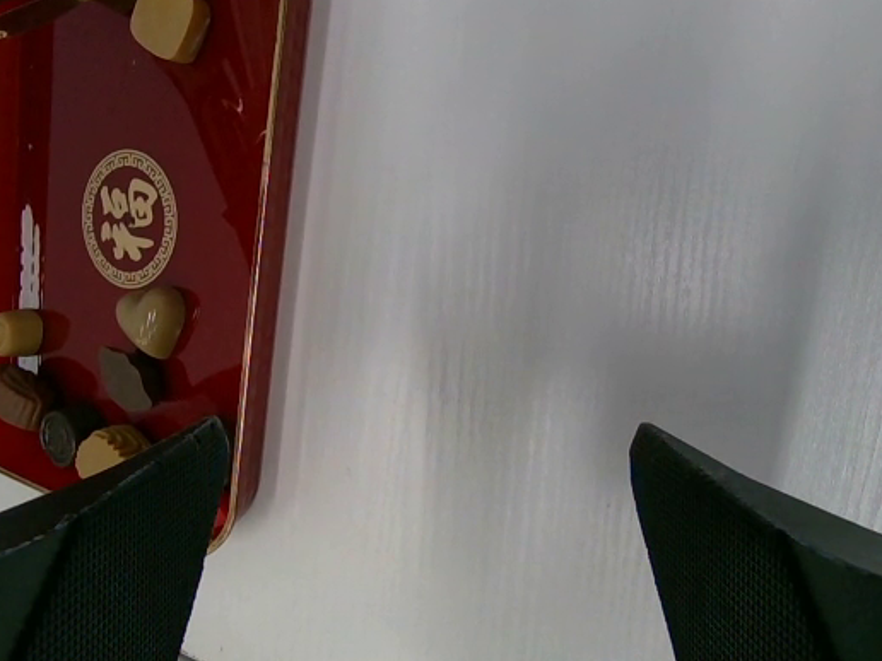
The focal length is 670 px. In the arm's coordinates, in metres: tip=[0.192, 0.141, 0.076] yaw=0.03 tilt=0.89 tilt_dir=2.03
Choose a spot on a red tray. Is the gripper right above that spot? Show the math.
Red tray: pixel (77, 113)
Going straight down, the gripper lands at: (525, 399)
Error right in the picture ≈ -0.196 m
Error up in the picture ≈ 0.107 m
Picture right, in the arm's axes = (cos(yaw), sin(yaw)) = (cos(0.03), sin(0.03)) = (1.000, 0.030)
Picture up, in the arm's axes = (-sin(yaw), cos(yaw)) = (-0.030, 1.000)
Move = error right · picture right + error up · picture up = -0.196 · (1.000, 0.030) + 0.107 · (-0.030, 1.000) = (-0.199, 0.101) m
New position = tip + move = (0.192, 0.141) + (-0.199, 0.101) = (-0.007, 0.242) m
Distance to move = √((-0.199)² + 0.101²) = 0.223 m
Lined up (within 0.02 m)? 0.223 ≥ 0.02, so no
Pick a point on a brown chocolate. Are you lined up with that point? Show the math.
Brown chocolate: pixel (16, 395)
Going straight down, the gripper lands at: (525, 399)
Error right in the picture ≈ -0.223 m
Error up in the picture ≈ -0.012 m
Picture right, in the arm's axes = (cos(yaw), sin(yaw)) = (cos(0.03), sin(0.03)) = (1.000, 0.030)
Picture up, in the arm's axes = (-sin(yaw), cos(yaw)) = (-0.030, 1.000)
Move = error right · picture right + error up · picture up = -0.223 · (1.000, 0.030) + (-0.012) · (-0.030, 1.000) = (-0.223, -0.019) m
New position = tip + move = (0.192, 0.141) + (-0.223, -0.019) = (-0.031, 0.122) m
Distance to move = √((-0.223)² + (-0.019)²) = 0.224 m
Lined up (within 0.02 m)? 0.224 ≥ 0.02, so no
